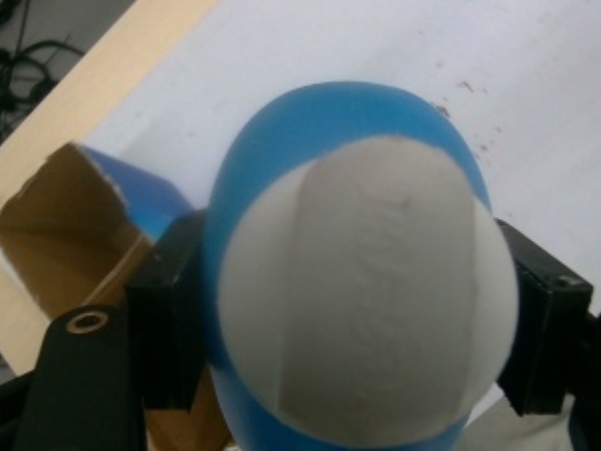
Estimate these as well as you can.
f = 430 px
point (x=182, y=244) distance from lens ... 8.7 centimeters.
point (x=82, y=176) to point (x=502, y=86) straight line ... 39.8 centimeters.
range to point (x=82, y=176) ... 36.1 centimeters.
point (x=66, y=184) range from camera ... 35.5 centimeters.
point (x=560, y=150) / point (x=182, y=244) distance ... 43.0 centimeters.
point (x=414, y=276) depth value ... 6.3 centimeters.
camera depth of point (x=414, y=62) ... 44.2 centimeters.
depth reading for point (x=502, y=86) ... 42.6 centimeters.
